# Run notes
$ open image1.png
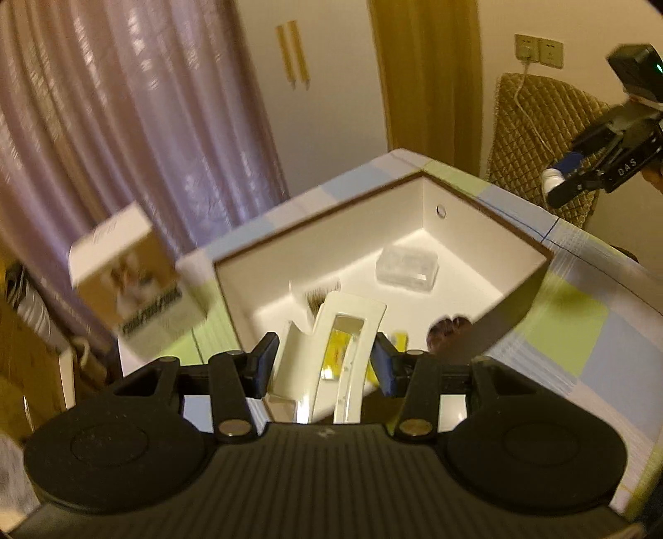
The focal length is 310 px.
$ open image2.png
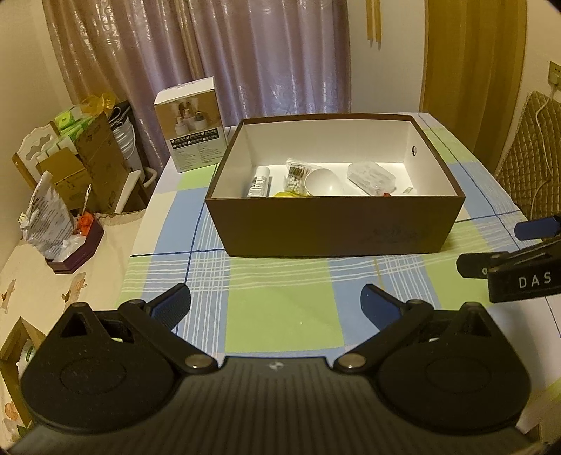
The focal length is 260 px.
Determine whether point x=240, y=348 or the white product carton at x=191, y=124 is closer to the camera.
Point x=240, y=348.
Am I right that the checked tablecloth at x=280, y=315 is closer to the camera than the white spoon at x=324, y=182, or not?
Yes.
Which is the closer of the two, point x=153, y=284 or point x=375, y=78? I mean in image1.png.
Point x=153, y=284.
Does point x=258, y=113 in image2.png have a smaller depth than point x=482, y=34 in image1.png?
No.
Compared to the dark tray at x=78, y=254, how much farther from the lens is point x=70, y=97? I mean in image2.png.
18.0 in.
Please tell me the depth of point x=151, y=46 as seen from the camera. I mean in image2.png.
43.4 in.
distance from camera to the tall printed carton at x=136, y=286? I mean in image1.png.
13.7 in.
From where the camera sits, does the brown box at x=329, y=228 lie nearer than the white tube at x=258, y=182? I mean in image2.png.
Yes.
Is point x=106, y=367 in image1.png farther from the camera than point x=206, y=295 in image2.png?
Yes.
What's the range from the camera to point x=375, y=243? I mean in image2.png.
13.6 in.
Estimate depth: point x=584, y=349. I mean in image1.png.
11.5 in.
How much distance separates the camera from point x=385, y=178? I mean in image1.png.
26.3 in.
